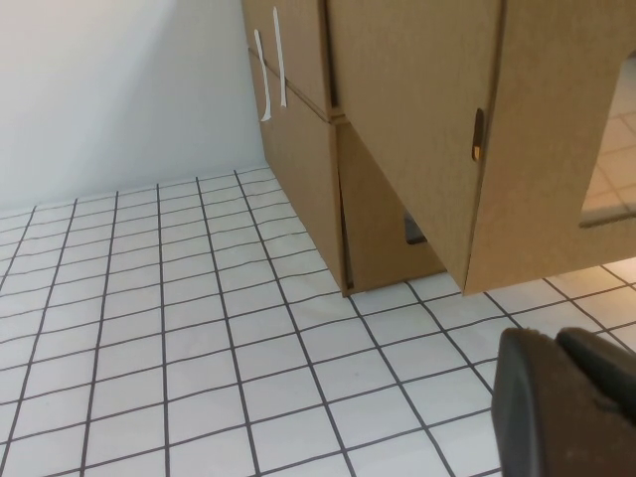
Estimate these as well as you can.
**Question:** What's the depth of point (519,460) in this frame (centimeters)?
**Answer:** 10.0 cm

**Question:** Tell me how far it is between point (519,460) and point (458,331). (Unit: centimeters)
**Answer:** 30.6 cm

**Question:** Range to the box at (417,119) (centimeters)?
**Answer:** 26.0 cm

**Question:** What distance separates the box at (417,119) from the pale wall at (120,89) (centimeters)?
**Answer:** 48.2 cm

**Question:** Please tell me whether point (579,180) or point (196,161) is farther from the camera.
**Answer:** point (196,161)

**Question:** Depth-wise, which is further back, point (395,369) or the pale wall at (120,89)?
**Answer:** the pale wall at (120,89)

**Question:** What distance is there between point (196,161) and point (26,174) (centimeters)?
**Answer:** 18.5 cm

